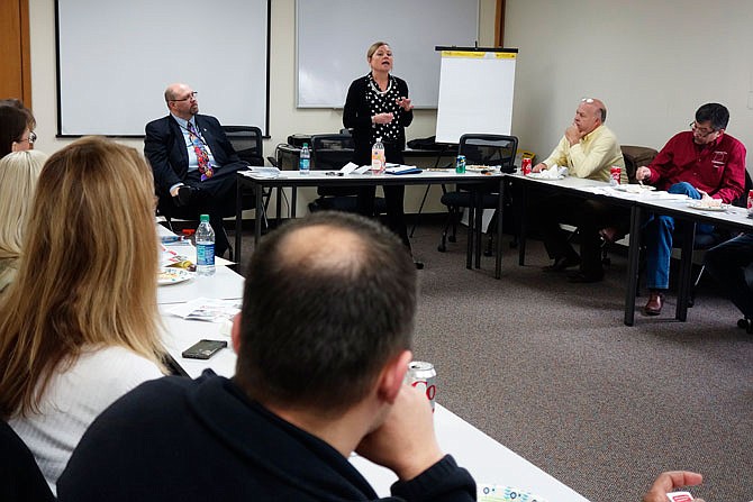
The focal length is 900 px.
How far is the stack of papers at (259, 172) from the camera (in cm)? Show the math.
Edge pixels: (243, 171), (280, 172)
True span parallel to the image plane ≈ 23.8 cm
Span in the image = sqrt((280 - 243)^2 + (172 - 171)^2) = 37 px
Distance = focal length * true span / span in the image = 900 * 23.8 / 37 = 578.9 cm
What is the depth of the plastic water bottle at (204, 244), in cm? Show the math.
Edge pixels: (204, 214), (205, 275)
True span parallel to the image plane ≈ 21.7 cm
Span in the image = sqrt((205 - 204)^2 + (275 - 214)^2) = 61 px
Distance = focal length * true span / span in the image = 900 * 21.7 / 61 = 320.2 cm
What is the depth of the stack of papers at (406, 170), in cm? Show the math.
Edge pixels: (384, 170), (422, 170)
True span parallel to the image plane ≈ 26.0 cm
Span in the image = 422 - 384 = 38 px
Distance = focal length * true span / span in the image = 900 * 26.0 / 38 = 615.8 cm
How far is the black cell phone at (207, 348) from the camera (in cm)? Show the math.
Edge pixels: (181, 355), (227, 342)
True span parallel to the image plane ≈ 11.8 cm
Span in the image = sqrt((227 - 181)^2 + (355 - 342)^2) = 48 px
Distance = focal length * true span / span in the image = 900 * 11.8 / 48 = 221.2 cm
